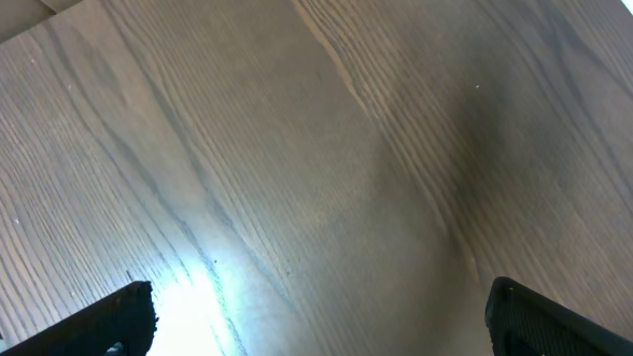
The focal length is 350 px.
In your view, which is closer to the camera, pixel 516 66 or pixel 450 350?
pixel 450 350

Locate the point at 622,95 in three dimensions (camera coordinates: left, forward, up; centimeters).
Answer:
(-36.7, 41.7, 9.9)

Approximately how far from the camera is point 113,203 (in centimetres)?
37.3

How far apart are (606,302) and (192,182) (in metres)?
0.48

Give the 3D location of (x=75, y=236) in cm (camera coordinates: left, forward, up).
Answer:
(25.7, 36.7, -6.2)

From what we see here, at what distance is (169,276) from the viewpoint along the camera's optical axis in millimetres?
368

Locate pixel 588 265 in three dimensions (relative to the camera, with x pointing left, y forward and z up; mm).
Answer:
(-304, 391, -98)

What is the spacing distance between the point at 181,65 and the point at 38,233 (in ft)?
0.78

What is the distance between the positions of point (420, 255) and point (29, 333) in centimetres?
41.7

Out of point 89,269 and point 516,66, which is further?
point 516,66

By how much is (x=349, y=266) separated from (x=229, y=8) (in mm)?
326

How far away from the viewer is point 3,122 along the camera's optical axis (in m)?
0.38

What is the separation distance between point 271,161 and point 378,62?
16.9cm

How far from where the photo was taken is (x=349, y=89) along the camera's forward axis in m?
0.40

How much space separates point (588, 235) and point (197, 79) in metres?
0.48

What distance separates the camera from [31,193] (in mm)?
370

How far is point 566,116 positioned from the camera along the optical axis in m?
0.41

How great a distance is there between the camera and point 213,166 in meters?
0.38

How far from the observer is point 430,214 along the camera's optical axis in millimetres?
389

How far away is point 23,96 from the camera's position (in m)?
0.38
